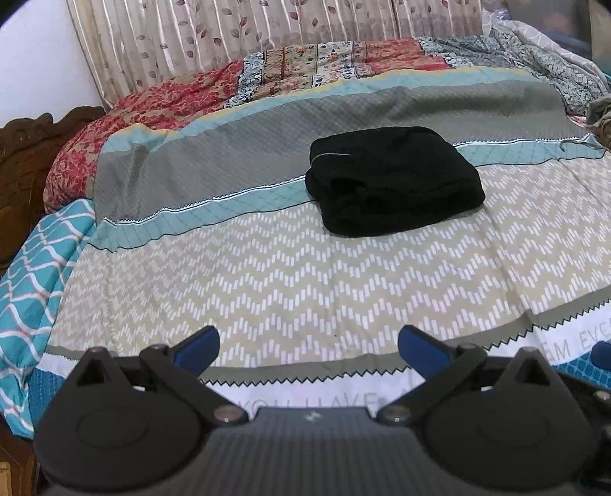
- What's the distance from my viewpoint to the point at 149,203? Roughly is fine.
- Around 0.60 metres.
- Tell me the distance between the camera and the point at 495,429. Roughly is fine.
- Around 0.04 metres.
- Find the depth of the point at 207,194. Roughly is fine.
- Around 0.57 metres.
